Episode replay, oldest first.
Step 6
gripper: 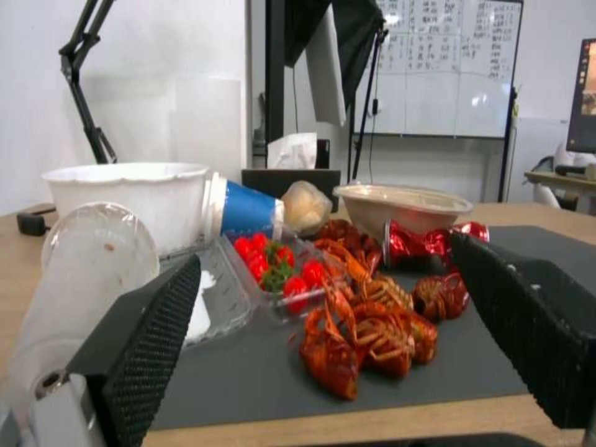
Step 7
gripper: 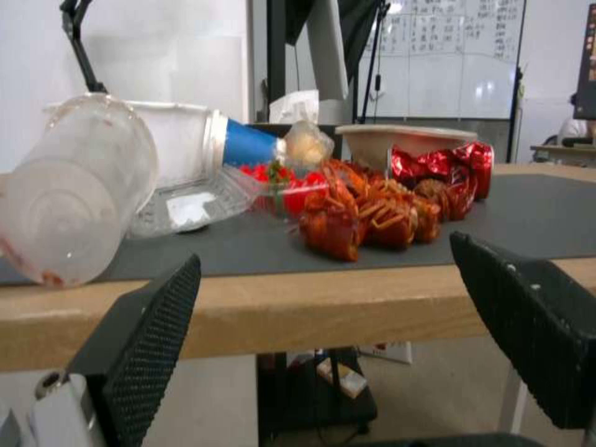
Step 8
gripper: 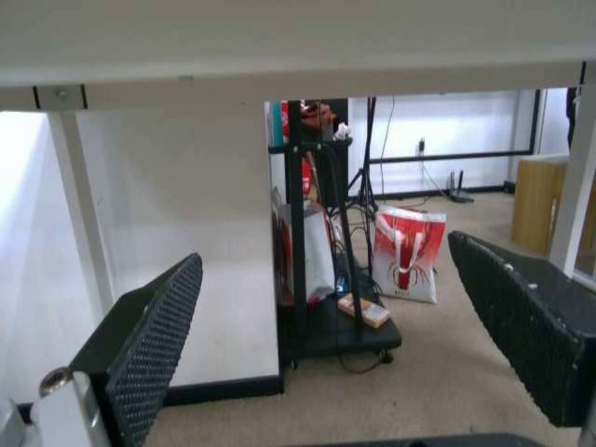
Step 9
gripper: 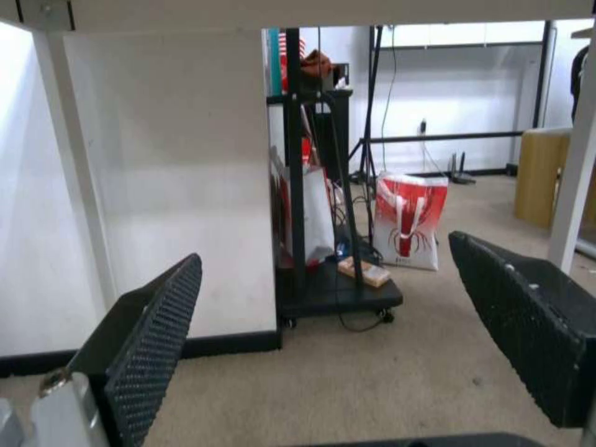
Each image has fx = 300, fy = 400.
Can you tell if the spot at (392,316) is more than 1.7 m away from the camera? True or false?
False.
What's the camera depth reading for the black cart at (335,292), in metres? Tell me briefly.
Maybe 1.03 m.
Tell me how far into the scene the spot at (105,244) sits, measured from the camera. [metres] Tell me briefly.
I'd say 0.80 m.
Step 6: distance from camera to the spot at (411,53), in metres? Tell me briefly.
Around 2.52 m.
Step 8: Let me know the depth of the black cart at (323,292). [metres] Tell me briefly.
Roughly 1.17 m.
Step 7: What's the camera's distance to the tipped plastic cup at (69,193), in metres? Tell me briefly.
Roughly 0.16 m from the viewpoint.
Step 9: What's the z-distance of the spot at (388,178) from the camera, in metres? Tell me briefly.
1.35 m or so.
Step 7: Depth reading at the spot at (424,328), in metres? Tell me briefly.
Maybe 0.17 m.
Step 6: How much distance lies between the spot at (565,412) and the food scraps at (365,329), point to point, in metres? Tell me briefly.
About 0.17 m.
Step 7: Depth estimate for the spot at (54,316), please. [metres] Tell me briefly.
The spot at (54,316) sits about 0.15 m away.
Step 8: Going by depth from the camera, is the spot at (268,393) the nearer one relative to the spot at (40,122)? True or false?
False.
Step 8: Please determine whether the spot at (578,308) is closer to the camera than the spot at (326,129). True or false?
True.
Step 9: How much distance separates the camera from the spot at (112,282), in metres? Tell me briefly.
About 0.82 m from the camera.
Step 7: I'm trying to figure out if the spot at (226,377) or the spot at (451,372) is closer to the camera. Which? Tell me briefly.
The spot at (226,377) is nearer.
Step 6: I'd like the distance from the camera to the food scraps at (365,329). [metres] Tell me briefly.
0.24 m or so.
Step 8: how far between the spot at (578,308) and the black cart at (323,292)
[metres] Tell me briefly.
That's roughly 1.11 m.
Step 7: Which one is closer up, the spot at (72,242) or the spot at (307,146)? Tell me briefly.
Going with the spot at (72,242).
